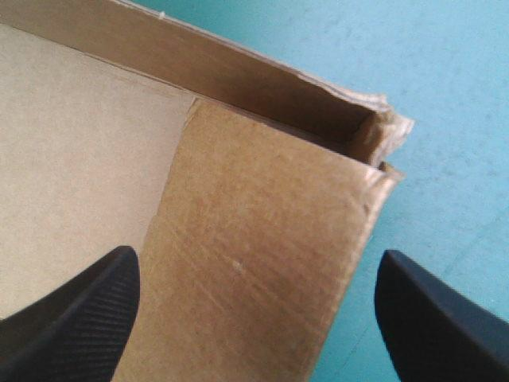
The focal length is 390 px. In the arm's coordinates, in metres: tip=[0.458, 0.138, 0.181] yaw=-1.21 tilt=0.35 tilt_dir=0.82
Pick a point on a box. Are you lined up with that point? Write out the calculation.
Box: at (156, 137)
Going straight down, the gripper lands at: (283, 221)
Gap right in the picture ≈ -0.074 m
Gap up in the picture ≈ 0.046 m
Picture right, in the arm's axes = (cos(yaw), sin(yaw)) = (cos(-1.21), sin(-1.21)) = (0.353, -0.936)
Picture up, in the arm's axes = (-sin(yaw), cos(yaw)) = (0.936, 0.353)
Move = gap right × picture right + gap up × picture up = -0.074 × (0.353, -0.936) + 0.046 × (0.936, 0.353) = (0.017, 0.086) m
Target = tip + move = (0.458, 0.138) + (0.017, 0.086) = (0.475, 0.224) m
Distance to move = √(0.017² + 0.086²) = 0.088 m
Lined up (within 0.02 m)? 0.088 ≥ 0.02, so no
